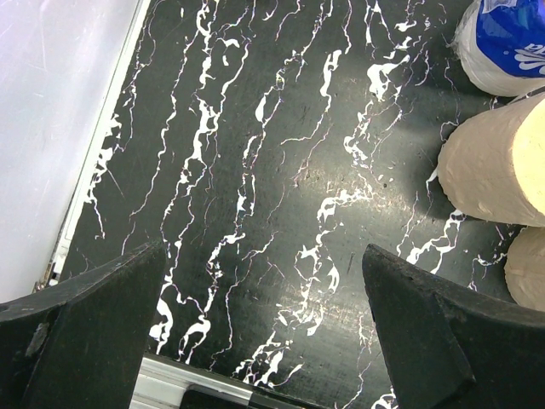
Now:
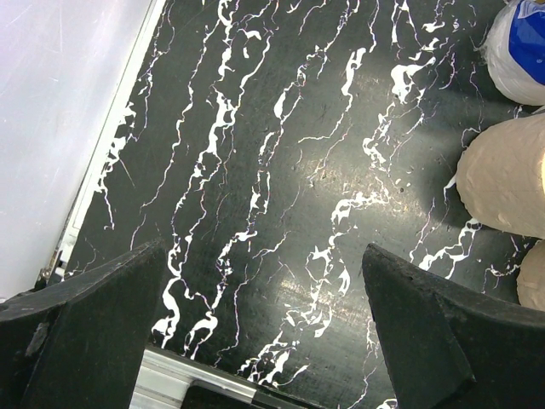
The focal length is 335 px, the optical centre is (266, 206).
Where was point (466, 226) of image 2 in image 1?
[450, 217]
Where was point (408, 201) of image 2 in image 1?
[392, 196]
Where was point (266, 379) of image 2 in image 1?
[261, 380]
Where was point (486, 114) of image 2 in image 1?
[463, 107]
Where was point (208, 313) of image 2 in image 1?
[200, 317]
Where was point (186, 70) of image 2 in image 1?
[169, 80]
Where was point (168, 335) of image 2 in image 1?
[162, 340]
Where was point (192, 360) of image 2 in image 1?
[187, 364]
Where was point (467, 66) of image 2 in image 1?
[440, 62]
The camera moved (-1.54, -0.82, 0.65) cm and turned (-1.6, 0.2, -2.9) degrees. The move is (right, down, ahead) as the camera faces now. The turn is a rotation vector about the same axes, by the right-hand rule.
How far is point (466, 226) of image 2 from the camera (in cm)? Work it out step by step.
Same point in image 1: (450, 217)
Lens distortion: small
Corrected for the turn = (450, 217) rotated by (1.6, -0.2, 2.9) degrees = (448, 217)
Parallax in x = 448 − 466 = -18 px
Pixels from centre = 448 − 266 = 182 px
Depth = (focal length × move right − pixels from centre × move ahead) / parallax = (335 × (-1.54) − 182 × 0.65) / (-18) = (-515.9 − 118.3) / (-18) = -634.2 / (-18) = 35.2 cm
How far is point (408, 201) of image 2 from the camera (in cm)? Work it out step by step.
Same point in image 1: (392, 196)
Lens distortion: small
Corrected for the turn = (392, 196) rotated by (1.6, -0.2, 2.9) degrees = (391, 193)
Parallax in x = 391 − 408 = -17 px
Pixels from centre = 391 − 266 = 125 px
Depth = (focal length × move right − pixels from centre × move ahead) / parallax = (335 × (-1.54) − 125 × 0.65) / (-17) = (-515.9 − 81.25) / (-17) = -597.15 / (-17) = 35.1 cm
